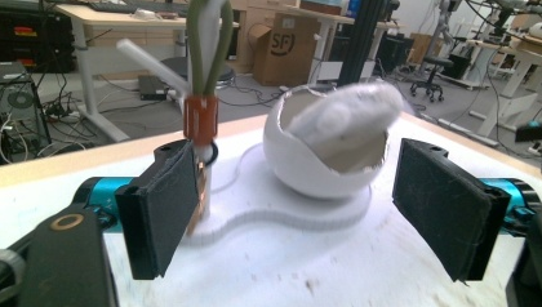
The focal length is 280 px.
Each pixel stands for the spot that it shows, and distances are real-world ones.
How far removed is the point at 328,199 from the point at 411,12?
169.17 inches

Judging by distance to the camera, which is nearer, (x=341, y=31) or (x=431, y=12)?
(x=341, y=31)

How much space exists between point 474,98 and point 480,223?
4.301 metres

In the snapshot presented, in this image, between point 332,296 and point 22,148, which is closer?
point 332,296

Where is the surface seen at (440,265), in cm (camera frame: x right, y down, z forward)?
(16.9, 11.1, 27.6)

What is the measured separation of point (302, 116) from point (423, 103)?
329.7 centimetres

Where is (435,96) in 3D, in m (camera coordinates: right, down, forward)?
(2.015, -0.703, 3.406)

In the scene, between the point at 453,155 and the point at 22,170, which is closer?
the point at 22,170

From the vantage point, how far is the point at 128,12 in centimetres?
124.9

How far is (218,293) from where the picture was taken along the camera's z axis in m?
0.217

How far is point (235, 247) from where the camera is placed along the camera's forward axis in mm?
257

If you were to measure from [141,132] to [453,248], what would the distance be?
1.744 meters

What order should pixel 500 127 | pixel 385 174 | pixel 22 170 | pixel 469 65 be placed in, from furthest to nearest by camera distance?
pixel 469 65
pixel 500 127
pixel 385 174
pixel 22 170

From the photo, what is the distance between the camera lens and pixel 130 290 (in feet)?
0.680

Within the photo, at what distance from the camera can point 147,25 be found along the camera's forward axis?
118.2cm

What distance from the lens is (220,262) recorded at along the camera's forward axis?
0.789ft

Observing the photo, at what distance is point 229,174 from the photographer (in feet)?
1.081

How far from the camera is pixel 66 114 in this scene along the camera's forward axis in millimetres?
1621

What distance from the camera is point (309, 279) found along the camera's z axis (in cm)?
24.0

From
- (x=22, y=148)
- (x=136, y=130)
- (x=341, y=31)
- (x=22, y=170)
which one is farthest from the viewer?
(x=341, y=31)

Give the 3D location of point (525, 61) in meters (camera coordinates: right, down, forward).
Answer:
(2.007, -0.726, 2.189)

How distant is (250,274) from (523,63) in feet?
9.633

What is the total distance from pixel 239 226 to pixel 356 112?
6.11 inches
